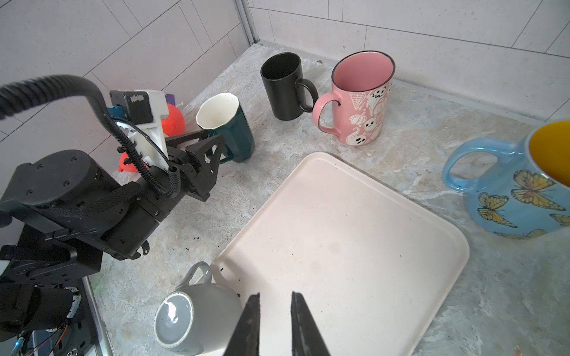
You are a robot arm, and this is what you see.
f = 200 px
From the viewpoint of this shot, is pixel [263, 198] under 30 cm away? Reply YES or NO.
NO
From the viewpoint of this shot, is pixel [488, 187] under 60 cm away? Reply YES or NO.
YES
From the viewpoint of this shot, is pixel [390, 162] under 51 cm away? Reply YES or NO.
YES
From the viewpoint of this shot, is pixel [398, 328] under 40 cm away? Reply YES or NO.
YES
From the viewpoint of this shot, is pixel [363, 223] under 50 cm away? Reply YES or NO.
YES
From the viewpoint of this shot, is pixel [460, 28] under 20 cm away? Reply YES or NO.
NO
